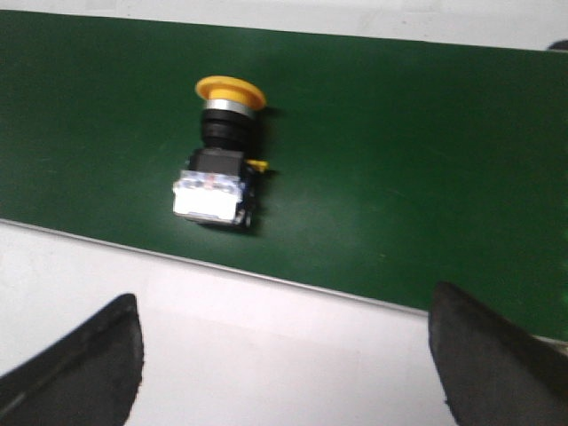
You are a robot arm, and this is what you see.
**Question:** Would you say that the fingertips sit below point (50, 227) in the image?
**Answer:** yes

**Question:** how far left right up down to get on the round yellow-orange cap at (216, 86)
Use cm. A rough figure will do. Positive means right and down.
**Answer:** -4, -5

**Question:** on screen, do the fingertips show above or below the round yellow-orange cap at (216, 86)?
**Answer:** below

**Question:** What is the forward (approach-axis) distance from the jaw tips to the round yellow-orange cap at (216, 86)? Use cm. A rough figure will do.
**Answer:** 13

